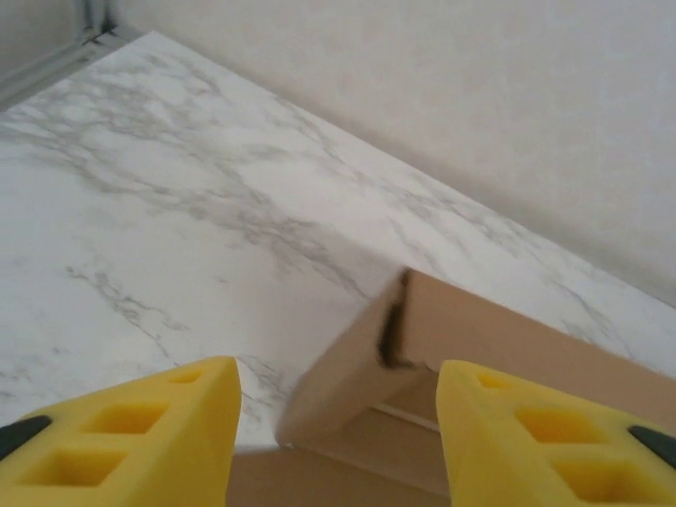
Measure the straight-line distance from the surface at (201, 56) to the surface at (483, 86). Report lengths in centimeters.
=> ~34.1 cm.
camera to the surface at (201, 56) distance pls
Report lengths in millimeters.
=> ~512 mm.
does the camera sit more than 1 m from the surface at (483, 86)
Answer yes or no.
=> No.
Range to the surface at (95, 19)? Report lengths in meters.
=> ~0.500 m.
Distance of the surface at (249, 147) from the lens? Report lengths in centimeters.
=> ~44.8 cm.
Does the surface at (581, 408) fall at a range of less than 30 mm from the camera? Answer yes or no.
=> No.
